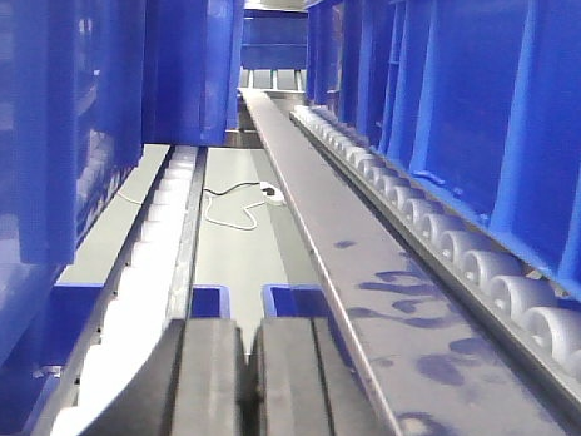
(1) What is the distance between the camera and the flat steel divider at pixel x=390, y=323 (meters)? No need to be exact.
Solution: Roughly 0.26 m.
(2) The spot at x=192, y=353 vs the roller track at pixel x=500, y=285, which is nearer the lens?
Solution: The spot at x=192, y=353 is the nearer one.
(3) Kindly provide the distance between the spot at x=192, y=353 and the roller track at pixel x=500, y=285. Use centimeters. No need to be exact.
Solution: Estimated: 22 cm.
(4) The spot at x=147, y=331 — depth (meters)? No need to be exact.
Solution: Approximately 0.27 m.
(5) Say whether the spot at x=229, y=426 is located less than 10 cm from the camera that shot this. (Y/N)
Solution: Y
